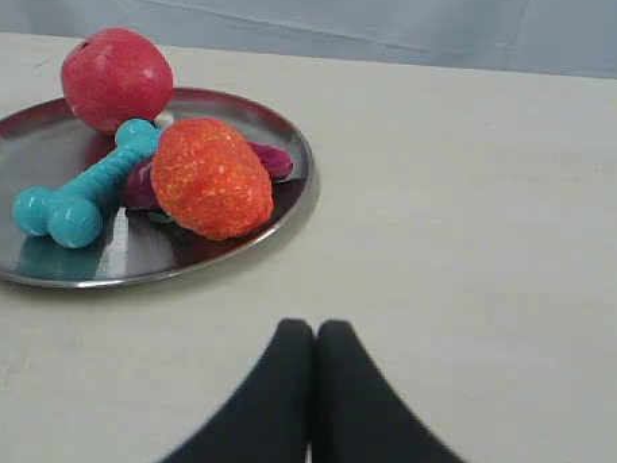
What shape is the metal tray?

Round

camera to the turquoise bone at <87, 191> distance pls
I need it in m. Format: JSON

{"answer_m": 0.433}

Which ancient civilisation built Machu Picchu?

The Inca

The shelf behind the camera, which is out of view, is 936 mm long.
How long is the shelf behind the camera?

936 mm

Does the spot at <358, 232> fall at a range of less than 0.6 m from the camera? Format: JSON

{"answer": true}

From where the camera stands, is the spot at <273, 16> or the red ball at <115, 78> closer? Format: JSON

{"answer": "red ball at <115, 78>"}

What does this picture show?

A round metal tray holding several colourful objects sits on a pale tabletop, with dark gripper fingers at the bottom edge.

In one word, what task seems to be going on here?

Sorting

